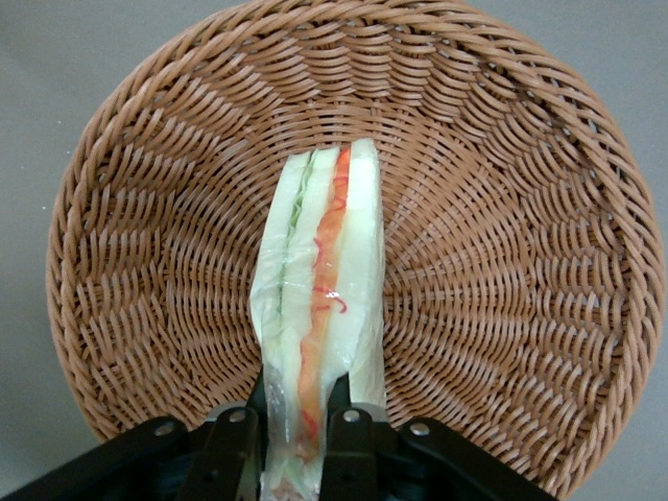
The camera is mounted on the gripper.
### How much distance lies between point 429,294 and point 522,421, point to point?
A. 4.1cm
B. 18.2cm
C. 8.6cm
C

### For this image, is the camera closer to point 618,207 or not, when compared with point 78,399?
A. Yes
B. No
A

### Give me the range from the camera to point 429,294.
A. 34.6cm
B. 15.2cm
C. 10.1cm
D. 23.0cm
D

### What depth would a depth sensor at the camera report for point 400,407?
A. 48.5cm
B. 24.6cm
B

